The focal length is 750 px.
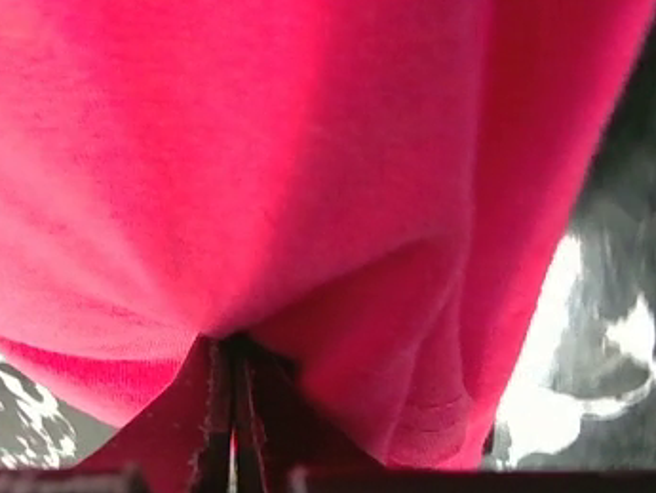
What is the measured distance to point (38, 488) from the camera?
0.03 metres

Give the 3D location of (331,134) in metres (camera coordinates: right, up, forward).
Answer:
(0.000, 0.014, 0.096)

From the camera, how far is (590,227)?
0.336 feet

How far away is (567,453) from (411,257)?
2.22 inches

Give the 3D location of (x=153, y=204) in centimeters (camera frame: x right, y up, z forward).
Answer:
(-2.7, 0.7, 11.3)

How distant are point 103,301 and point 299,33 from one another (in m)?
0.07

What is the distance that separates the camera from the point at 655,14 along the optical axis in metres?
0.08

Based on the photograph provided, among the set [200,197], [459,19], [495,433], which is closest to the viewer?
[459,19]

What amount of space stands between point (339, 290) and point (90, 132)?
4.5 centimetres

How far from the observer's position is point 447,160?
9.7 centimetres

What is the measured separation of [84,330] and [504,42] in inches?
3.93

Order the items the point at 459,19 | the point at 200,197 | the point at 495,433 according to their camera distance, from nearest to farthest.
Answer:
the point at 459,19 < the point at 200,197 < the point at 495,433

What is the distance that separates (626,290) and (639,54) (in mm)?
36

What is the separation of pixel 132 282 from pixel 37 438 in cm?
16.0

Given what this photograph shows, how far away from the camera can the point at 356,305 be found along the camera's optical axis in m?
0.12

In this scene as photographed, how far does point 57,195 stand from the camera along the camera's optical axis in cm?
11.9

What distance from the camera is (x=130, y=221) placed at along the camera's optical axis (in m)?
0.12

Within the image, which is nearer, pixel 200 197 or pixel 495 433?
pixel 200 197

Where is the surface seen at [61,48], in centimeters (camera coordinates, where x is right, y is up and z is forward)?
(-3.7, 2.8, 10.1)

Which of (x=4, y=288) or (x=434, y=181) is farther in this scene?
(x=4, y=288)

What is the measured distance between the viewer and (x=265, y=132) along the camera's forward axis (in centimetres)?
10.0

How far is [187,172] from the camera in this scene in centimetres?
10.9
